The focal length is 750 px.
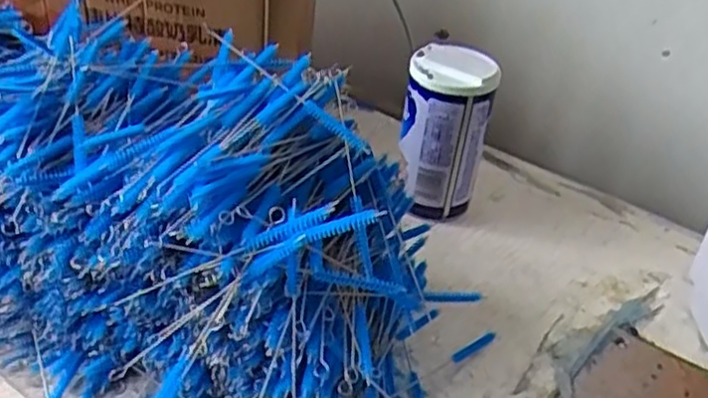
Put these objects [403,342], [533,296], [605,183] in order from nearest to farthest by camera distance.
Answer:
[403,342] < [533,296] < [605,183]

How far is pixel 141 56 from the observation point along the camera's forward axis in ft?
1.546

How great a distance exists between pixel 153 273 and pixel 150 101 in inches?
4.77

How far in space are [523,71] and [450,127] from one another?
23.0 centimetres

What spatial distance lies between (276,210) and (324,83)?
0.364 feet

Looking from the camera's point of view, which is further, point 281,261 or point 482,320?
point 482,320

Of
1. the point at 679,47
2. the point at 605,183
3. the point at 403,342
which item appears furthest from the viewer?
the point at 605,183

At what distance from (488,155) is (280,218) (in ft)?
1.139

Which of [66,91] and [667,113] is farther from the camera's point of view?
[667,113]

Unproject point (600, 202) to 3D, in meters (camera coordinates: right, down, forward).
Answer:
(0.210, 0.003, 0.637)

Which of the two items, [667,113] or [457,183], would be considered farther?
[667,113]

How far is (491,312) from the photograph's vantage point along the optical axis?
0.515m

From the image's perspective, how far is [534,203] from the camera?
630 millimetres

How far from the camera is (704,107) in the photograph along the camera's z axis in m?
0.670

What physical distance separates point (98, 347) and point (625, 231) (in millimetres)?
415

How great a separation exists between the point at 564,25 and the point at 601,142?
0.385ft

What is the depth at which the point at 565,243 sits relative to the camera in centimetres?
58.7

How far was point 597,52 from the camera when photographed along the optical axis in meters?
0.680

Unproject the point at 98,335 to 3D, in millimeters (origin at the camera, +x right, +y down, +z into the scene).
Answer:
(-145, 78, 425)

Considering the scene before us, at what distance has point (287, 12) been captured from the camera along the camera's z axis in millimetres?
566

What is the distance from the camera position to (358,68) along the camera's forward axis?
725 mm

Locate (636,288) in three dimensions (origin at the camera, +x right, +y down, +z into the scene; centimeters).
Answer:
(21.0, 6.6, 55.4)

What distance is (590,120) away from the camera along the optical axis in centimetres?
70.8
